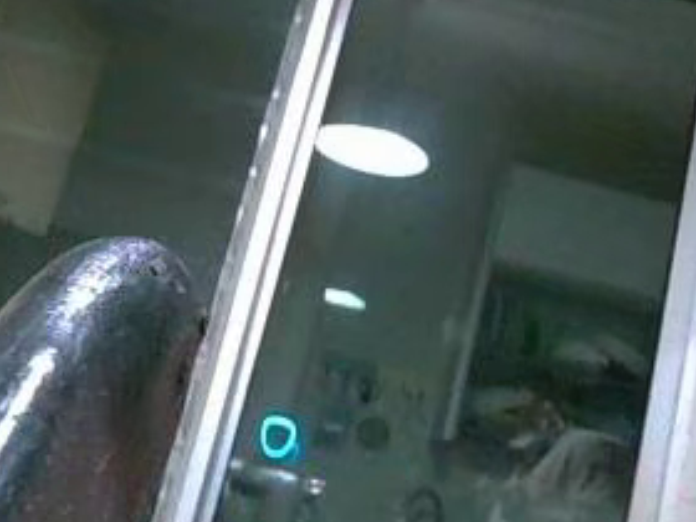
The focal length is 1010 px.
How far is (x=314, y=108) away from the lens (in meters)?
1.33

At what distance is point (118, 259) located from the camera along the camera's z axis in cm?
9.3

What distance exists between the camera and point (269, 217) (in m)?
1.28

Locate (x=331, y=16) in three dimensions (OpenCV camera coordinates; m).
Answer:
(-0.025, -0.331, 1.361)

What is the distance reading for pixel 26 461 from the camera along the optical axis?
0.07 metres

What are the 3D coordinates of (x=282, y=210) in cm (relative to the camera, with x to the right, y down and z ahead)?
(-8.6, -6.6, 129.4)

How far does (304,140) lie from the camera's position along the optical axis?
1320mm

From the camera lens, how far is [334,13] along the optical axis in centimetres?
136.4

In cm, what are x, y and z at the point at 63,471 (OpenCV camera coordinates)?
(-2.0, 1.4, 7.1)

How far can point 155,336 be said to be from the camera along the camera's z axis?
0.09 m

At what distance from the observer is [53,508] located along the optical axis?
69mm

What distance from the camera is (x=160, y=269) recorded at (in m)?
0.10
